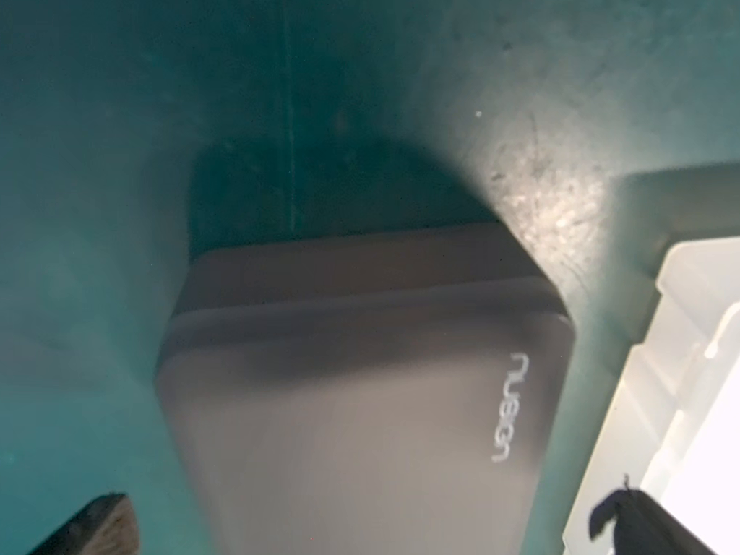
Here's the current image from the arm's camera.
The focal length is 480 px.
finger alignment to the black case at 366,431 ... Left by 0.2 cm, then up by 1.8 cm.
